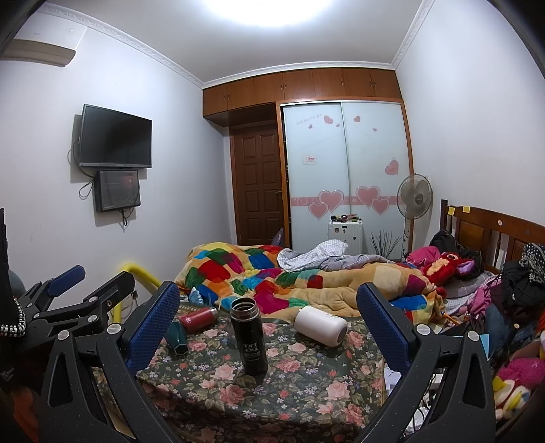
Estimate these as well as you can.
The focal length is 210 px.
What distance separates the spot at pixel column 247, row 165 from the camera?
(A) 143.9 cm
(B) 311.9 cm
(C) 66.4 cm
(B) 311.9 cm
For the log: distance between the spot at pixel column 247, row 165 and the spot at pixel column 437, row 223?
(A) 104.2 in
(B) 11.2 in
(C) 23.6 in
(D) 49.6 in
(A) 104.2 in
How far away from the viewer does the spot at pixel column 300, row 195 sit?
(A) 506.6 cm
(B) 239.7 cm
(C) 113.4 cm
(B) 239.7 cm
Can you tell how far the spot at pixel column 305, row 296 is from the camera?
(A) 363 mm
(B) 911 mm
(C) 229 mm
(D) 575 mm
(B) 911 mm
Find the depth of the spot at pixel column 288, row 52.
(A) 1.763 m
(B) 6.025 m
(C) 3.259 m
(A) 1.763 m
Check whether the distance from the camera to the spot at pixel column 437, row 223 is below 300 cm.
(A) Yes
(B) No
(A) Yes
